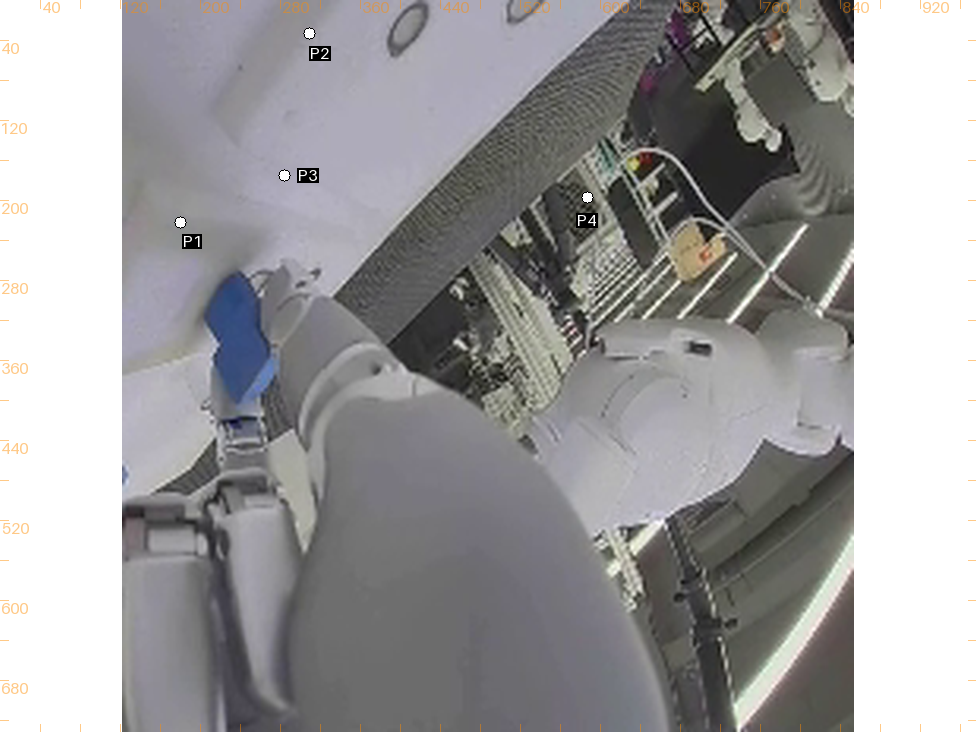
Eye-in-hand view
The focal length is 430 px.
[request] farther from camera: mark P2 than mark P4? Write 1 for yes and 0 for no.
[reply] 0
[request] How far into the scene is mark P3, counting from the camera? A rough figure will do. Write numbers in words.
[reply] eleven centimetres
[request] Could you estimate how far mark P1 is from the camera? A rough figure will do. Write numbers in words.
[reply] nine centimetres
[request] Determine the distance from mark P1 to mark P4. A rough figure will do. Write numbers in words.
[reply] two hundred ninety-seven centimetres
